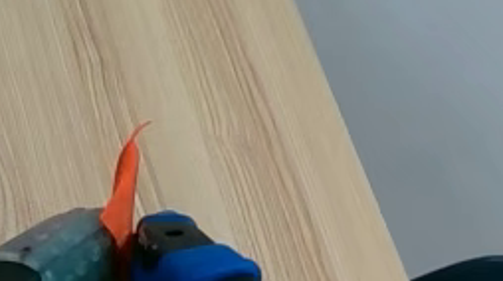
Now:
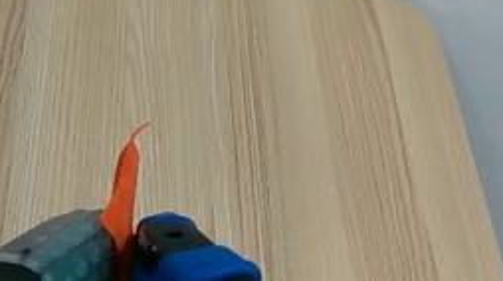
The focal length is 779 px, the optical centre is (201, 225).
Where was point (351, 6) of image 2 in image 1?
out of view
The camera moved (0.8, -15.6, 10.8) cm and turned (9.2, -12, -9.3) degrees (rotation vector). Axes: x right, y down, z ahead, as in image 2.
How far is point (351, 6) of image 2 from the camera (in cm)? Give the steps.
In image 1: out of view, so can't triangulate
Estimated depth ≈ 72.0 cm
